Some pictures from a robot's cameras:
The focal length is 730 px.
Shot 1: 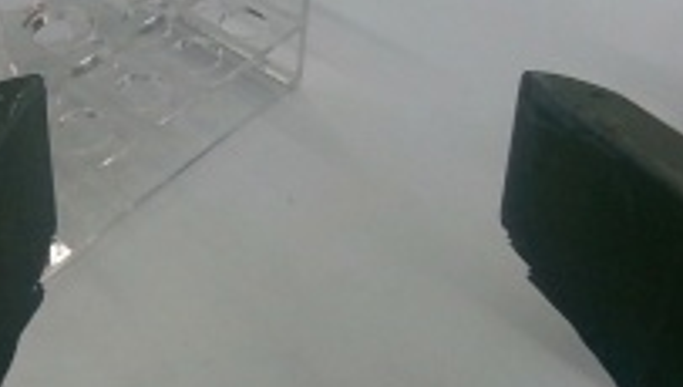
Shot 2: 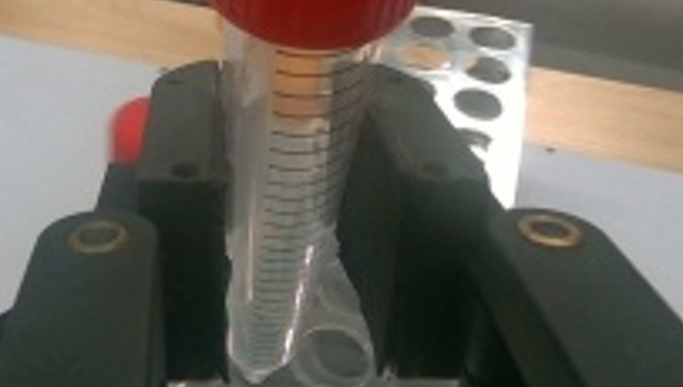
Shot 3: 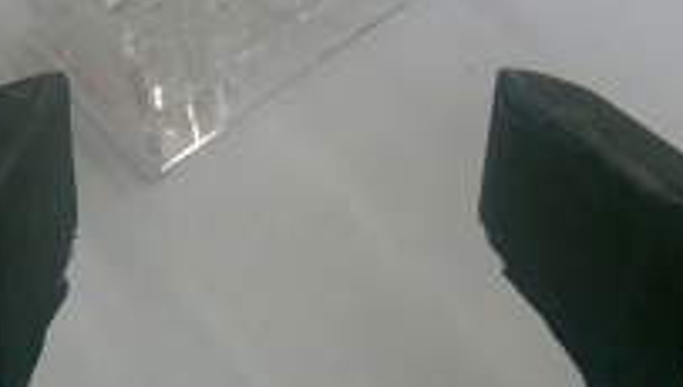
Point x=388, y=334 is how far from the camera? Along the camera's viewing axis, point x=388, y=334 is 20.1 centimetres out.
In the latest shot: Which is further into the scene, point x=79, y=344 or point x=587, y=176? Depth comparison of point x=79, y=344 and point x=587, y=176: the farther is point x=79, y=344.
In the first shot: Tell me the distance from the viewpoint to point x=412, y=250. Measured from the camera, point x=412, y=250 is 23.4 centimetres away.
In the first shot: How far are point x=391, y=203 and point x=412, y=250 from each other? The estimated distance from point x=412, y=250 to point x=391, y=203 is 1.9 centimetres.
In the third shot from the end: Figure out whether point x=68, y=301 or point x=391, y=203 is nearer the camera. Of point x=391, y=203 and point x=68, y=301, the shallower in depth is point x=68, y=301.
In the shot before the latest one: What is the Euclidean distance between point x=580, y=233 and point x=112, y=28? Straight-line distance, point x=580, y=233 to point x=112, y=28: 41.9 centimetres.
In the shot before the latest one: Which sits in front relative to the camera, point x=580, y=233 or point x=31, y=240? Point x=580, y=233 and point x=31, y=240 differ in depth, and the closer of them is point x=580, y=233.
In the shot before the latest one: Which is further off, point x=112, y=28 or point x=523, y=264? Depth comparison of point x=112, y=28 and point x=523, y=264: the farther is point x=112, y=28.
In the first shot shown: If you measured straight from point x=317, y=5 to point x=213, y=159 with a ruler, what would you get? Measured in 3D, the distance from point x=317, y=5 to point x=213, y=159 is 10.2 centimetres.
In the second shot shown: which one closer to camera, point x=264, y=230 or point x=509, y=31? Checking point x=264, y=230 against point x=509, y=31, the one with less depth is point x=264, y=230.
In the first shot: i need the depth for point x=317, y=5 The range from the camera to point x=317, y=5 is 31.4 centimetres.
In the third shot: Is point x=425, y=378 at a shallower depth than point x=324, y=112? yes
